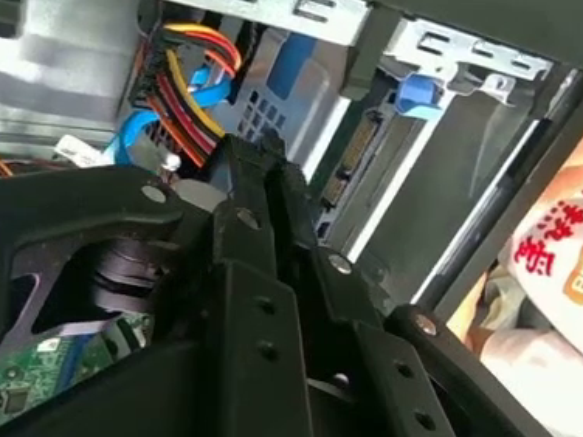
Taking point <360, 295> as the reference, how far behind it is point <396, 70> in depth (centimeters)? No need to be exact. 8 cm.
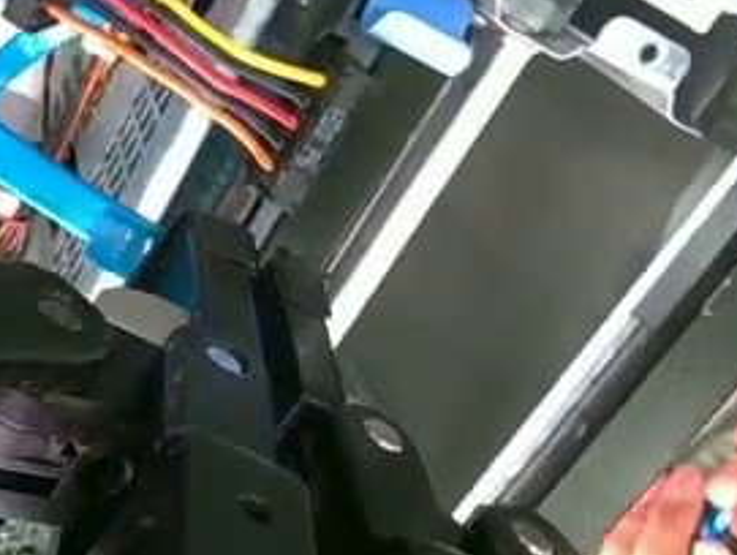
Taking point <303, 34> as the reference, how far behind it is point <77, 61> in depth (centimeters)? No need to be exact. 8 cm.
